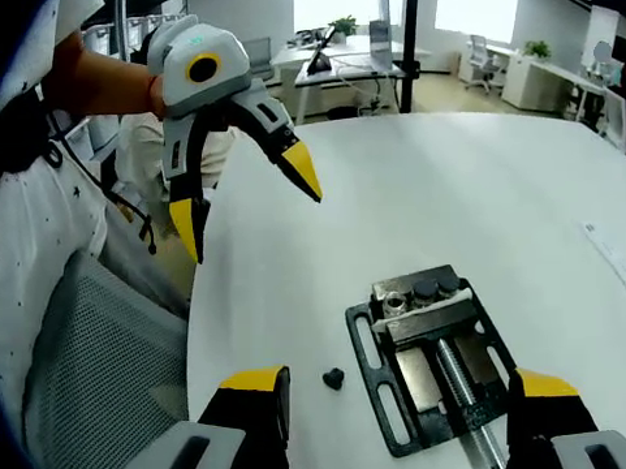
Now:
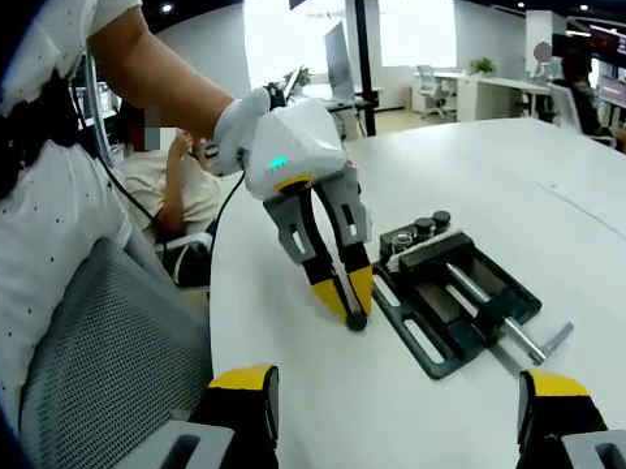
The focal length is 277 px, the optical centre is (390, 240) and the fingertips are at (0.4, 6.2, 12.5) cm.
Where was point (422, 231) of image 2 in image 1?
[420, 297]
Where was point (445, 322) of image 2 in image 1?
[418, 410]
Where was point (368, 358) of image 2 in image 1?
[336, 419]
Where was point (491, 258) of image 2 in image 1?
[494, 327]
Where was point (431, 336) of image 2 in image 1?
[403, 412]
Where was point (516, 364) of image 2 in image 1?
[482, 461]
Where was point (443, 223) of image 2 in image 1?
[447, 290]
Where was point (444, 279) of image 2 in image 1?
[432, 354]
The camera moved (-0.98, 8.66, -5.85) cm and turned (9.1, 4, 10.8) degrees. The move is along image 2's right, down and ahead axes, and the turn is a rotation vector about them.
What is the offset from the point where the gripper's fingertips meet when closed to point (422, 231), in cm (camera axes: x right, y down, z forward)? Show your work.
In image 1: (420, 297)
Lens distortion: small
Without the rotation = (420, 297) rotated by (-9.1, -4, -10.8) degrees = (416, 339)
Disparity in y = 339 − 231 = 108 px
Pixels from centre = 339 − 240 = 99 px
Depth = (focal length × move down − pixels from centre × move ahead) / disparity = (277 × 8.66 − 99 × (-5.85)) / 108 = (2398.82 − (-579.15)) / 108 = 2977.97 / 108 = 27.6 cm
Right of the camera = (x − centre x) × depth / focal length = (422 − 390) × 27.6 / 277 = 3.2 cm
Down from the camera = (y − centre y) × depth / focal length = (231 − 240) × 27.6 / 277 = -0.9 cm
Offset = (right, down, depth) − fingertips = (3.2, -0.9, 27.6) − (0.4, 6.2, 12.5) = (2.8, -7.1, 15.1) cm
If I closed now, would that point be between the fingertips? no
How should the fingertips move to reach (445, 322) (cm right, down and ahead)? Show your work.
In image 1: (418, 410)
Lens distortion: too large to triangulate
Estimated depth ≈ 22.6 cm
Right of the camera ≈ 4.7 cm
Down from the camera ≈ 7.0 cm
Offset = (right, down, depth) − fingertips = (4.7, 7.0, 22.6) − (0.4, 6.2, 12.5) = (4.3, 0.8, 10.1) cm
If I closed now, would that point be between the fingertips? no
